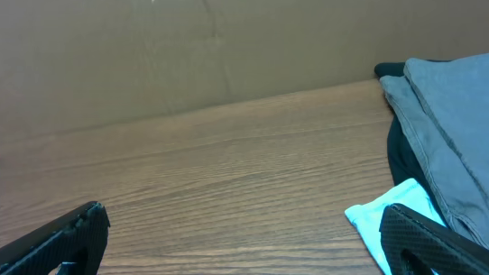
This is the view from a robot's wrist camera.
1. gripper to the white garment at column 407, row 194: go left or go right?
right
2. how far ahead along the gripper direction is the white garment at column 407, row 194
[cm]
roughly 17.0cm
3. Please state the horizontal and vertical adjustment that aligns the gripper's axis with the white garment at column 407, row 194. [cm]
right: 17.0cm and down: 13.4cm
